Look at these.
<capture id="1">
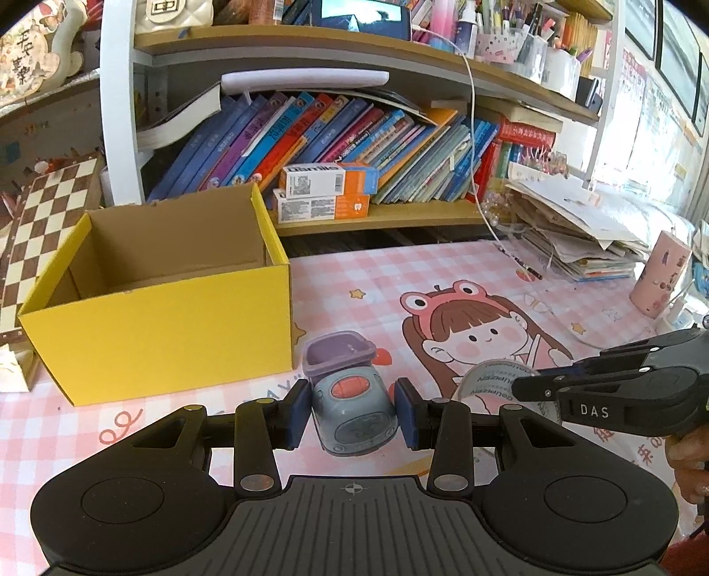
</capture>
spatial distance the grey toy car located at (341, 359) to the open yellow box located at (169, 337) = 6 in
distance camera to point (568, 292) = 19 in
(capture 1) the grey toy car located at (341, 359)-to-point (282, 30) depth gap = 6 in
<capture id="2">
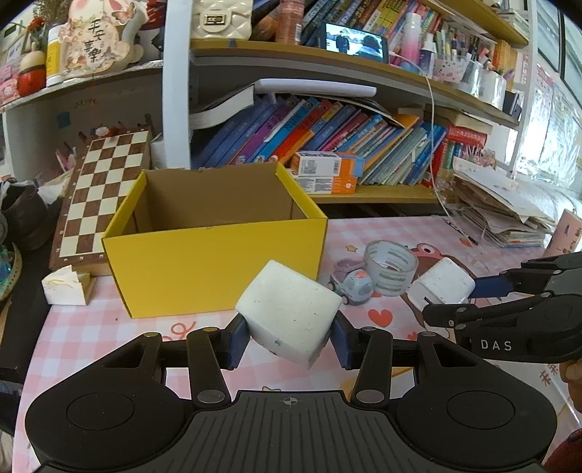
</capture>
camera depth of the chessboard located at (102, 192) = 14 in
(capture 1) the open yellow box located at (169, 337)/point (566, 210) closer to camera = The open yellow box located at (169, 337)
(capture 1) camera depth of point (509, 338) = 15 in
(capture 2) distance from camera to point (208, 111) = 16 in
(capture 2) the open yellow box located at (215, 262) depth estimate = 11 in
